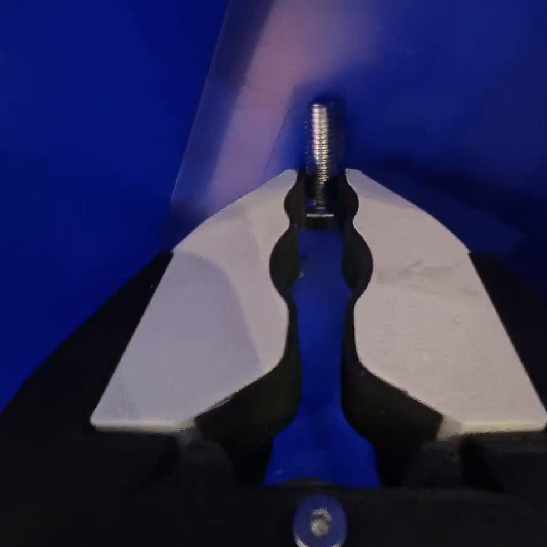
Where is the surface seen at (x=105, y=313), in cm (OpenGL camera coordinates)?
(-2.9, -0.6, -8.6)

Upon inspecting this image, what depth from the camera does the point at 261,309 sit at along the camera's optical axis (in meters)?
0.083

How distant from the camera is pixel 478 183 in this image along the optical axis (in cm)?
12.8

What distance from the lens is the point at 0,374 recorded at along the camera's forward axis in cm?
12.1

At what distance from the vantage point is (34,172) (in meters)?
0.088

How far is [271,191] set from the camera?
0.112 m

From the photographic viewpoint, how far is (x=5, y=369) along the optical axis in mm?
122

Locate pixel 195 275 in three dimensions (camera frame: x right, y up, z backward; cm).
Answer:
(-1.5, 0.1, -9.1)

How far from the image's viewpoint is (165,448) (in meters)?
0.067

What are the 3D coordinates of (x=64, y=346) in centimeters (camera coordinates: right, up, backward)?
(-3.3, -1.1, -8.0)

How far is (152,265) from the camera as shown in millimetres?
95

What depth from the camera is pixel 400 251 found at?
0.092 m
